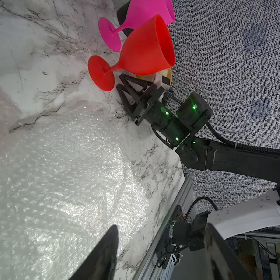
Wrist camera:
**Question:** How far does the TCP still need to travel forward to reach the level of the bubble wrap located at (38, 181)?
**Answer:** 10.9 cm

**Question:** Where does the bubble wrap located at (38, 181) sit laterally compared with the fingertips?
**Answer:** Left by 16.6 cm

